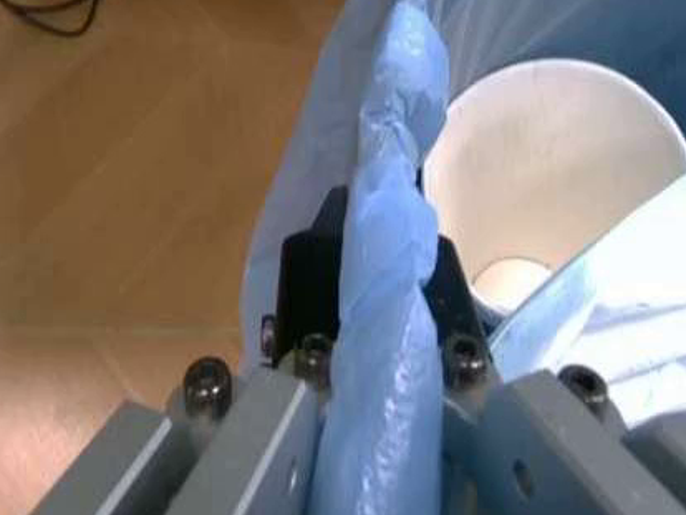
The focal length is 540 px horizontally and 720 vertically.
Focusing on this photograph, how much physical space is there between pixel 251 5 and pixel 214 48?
102mm

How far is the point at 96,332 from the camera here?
789 millimetres

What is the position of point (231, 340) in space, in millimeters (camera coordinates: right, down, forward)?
(-173, 96, 837)

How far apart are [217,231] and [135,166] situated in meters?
0.156

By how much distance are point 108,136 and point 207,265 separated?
0.755ft

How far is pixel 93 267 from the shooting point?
2.648ft

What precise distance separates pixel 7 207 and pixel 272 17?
0.513m

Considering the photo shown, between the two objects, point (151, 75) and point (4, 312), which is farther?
point (151, 75)

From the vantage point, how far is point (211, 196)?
88.3 cm

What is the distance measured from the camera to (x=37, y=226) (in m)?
0.797

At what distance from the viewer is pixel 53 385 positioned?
75.8 cm

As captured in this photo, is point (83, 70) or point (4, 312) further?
point (83, 70)

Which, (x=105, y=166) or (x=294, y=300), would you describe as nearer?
(x=294, y=300)

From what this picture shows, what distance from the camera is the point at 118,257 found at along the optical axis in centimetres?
82.1

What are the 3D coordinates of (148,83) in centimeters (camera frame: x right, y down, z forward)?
(-33.2, -22.3, 89.6)

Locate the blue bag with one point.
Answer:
(386,317)

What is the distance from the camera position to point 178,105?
90.2cm

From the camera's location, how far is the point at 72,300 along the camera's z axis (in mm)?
788
